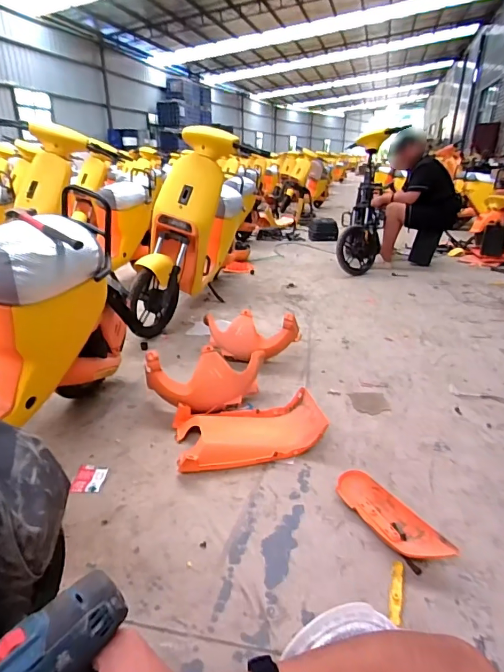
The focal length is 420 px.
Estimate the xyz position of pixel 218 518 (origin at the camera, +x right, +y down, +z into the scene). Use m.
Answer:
(-0.086, 0.470, 1.069)

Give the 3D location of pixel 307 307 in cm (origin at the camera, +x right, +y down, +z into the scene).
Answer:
(34.4, -17.3, 256.3)

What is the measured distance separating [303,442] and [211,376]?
0.386 meters

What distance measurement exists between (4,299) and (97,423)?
0.583 metres

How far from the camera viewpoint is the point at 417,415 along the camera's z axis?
1.539m

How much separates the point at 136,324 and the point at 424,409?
53.57 inches

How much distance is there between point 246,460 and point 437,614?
1.923ft

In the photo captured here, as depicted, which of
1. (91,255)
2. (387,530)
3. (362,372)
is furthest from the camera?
(362,372)

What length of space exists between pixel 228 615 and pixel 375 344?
4.947ft

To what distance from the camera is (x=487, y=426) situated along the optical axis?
1.479 meters

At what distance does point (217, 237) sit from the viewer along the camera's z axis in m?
2.535

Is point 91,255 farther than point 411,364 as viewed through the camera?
No

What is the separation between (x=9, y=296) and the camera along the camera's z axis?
3.281 ft

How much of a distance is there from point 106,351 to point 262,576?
89.0cm

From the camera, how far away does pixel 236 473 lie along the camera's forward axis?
4.048 feet

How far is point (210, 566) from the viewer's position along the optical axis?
3.090 feet

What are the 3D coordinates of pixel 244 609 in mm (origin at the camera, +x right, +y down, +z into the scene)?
(-16, 563, 857)

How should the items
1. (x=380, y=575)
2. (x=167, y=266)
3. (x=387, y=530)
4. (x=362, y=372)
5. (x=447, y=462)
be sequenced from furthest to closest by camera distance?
(x=167, y=266), (x=362, y=372), (x=447, y=462), (x=387, y=530), (x=380, y=575)

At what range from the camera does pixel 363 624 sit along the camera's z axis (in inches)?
31.39

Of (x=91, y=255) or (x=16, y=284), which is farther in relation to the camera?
(x=91, y=255)

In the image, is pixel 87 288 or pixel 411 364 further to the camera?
pixel 411 364

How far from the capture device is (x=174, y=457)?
4.190 feet

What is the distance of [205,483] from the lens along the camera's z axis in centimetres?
118.8
